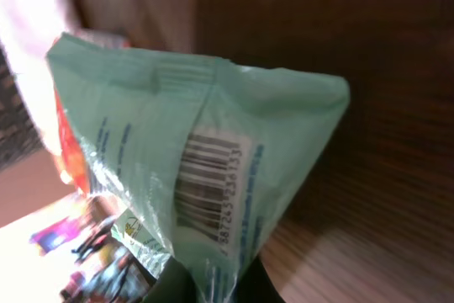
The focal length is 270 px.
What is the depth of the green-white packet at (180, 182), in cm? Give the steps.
Physical size ≈ 5.3 cm
Edges: (170, 252), (201, 55)
Size in pixels = √((201 − 170)² + (252 − 55)²) = 199 px
Depth = focal length × physical size ÷ size in pixels = 270 × 5.3 ÷ 199 = 7.2 cm
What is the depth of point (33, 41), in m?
0.155
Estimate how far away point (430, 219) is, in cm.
5.0
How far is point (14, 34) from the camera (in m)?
0.153
